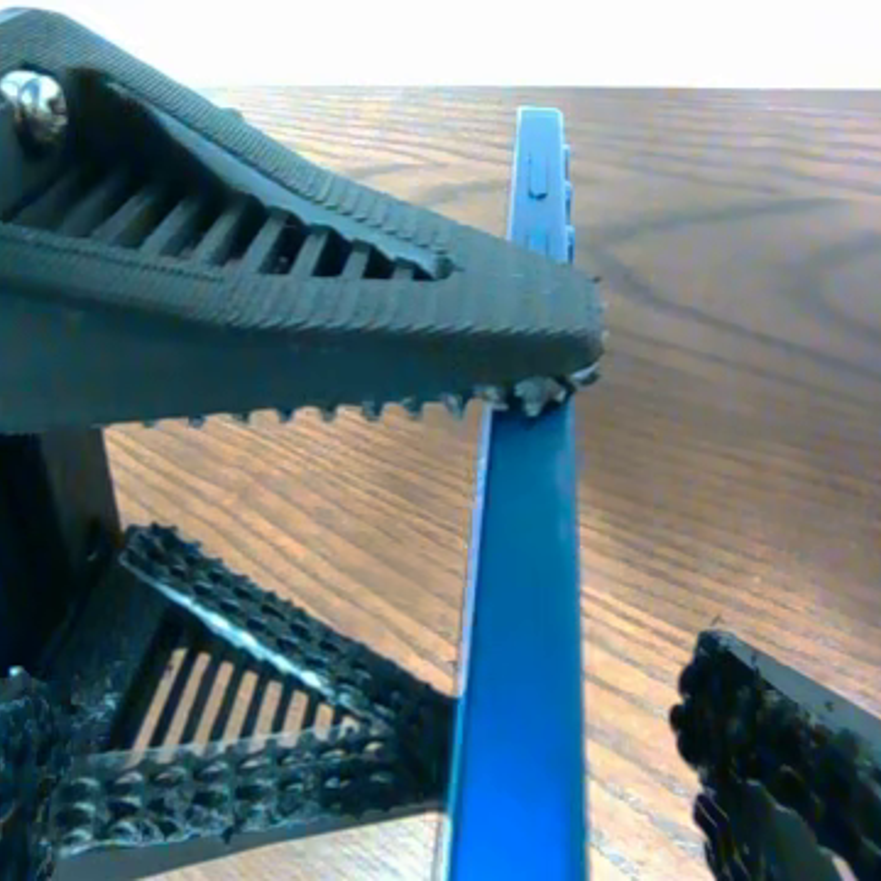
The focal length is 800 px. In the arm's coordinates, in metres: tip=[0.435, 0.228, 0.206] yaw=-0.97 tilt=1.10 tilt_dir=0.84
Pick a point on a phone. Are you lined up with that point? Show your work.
Phone: pixel (527, 610)
Going straight down, the gripper lands at: (425, 781)
Gap right in the image: about 0.029 m
Gap up in the image: about 0.002 m
Image right, in the arm's axes = (cos(yaw), sin(yaw)) = (cos(-0.97), sin(-0.97)) = (0.565, -0.825)
Image up, in the arm's axes = (-sin(yaw), cos(yaw)) = (0.825, 0.565)
Move = gap right * image right + gap up * image up = 0.029 * (0.565, -0.825) + 0.002 * (0.825, 0.565) = (0.018, -0.023) m
Target = tip + move = (0.435, 0.228) + (0.018, -0.023) = (0.453, 0.205) m
Distance to move = sqrt(0.018^2 + (-0.023)^2) = 0.029 m
Lined up (within 0.02 m)? 0.029 >= 0.02, so no
